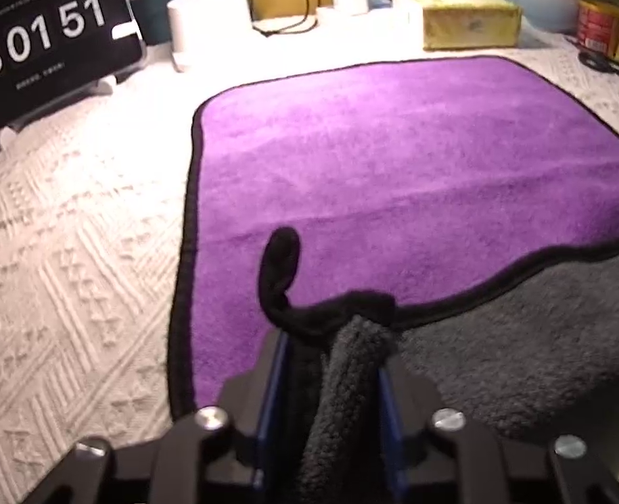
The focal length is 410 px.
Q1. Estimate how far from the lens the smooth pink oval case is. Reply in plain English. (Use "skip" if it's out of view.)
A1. skip

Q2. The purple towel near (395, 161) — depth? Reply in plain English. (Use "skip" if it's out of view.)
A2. Along the camera's viewing axis, the purple towel near (395, 161) is 8.6 inches out.

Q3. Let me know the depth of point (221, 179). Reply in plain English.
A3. Point (221, 179) sits 8.9 inches from the camera.

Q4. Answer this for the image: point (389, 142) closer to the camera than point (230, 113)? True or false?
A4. true

